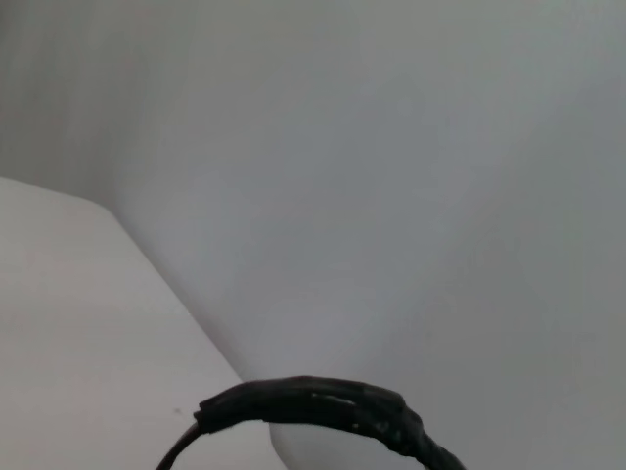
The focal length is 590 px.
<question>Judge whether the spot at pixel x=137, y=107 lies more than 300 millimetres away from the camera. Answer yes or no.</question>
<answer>yes</answer>
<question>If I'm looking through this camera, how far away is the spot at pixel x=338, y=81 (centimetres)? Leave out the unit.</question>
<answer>59.0</answer>
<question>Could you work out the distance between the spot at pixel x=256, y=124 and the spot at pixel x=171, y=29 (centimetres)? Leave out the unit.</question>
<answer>24.5</answer>
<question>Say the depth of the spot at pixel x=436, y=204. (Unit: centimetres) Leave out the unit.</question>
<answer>49.6</answer>
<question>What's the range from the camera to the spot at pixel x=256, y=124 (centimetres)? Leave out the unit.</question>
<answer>65.6</answer>
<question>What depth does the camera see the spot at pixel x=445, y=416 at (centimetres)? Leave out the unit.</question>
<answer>46.0</answer>
